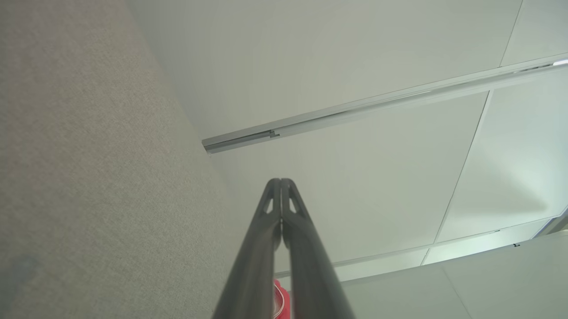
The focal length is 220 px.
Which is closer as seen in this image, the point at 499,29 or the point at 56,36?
the point at 56,36

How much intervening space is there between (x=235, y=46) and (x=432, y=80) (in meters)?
0.588

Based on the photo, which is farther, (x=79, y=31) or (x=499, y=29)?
(x=499, y=29)

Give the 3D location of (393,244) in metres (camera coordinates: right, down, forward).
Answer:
(0.593, 0.479, 1.172)

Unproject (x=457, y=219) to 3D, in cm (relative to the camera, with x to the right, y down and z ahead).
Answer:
(85.7, 31.6, 105.4)

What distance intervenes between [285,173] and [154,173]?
62.9cm

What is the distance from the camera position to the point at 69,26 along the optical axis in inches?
7.19

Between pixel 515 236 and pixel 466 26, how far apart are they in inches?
48.86

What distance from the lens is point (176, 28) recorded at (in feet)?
1.740

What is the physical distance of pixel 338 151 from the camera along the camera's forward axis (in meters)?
0.803

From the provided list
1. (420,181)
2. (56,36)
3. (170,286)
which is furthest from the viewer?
(420,181)

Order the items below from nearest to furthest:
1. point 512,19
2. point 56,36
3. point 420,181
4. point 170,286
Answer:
point 56,36
point 170,286
point 512,19
point 420,181

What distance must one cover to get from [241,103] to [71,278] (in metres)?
0.587

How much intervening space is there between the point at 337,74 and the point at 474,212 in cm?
99.3

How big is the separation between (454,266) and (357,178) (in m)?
0.826

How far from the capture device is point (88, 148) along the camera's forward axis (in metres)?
0.176

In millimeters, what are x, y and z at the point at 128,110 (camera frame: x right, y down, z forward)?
(-166, -48, 233)

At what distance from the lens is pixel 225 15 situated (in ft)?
1.724

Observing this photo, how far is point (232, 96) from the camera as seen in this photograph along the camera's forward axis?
65.8 centimetres

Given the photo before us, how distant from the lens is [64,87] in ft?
0.545

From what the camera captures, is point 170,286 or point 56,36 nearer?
point 56,36

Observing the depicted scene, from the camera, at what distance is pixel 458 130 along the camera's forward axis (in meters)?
0.761

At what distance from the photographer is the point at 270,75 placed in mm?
627
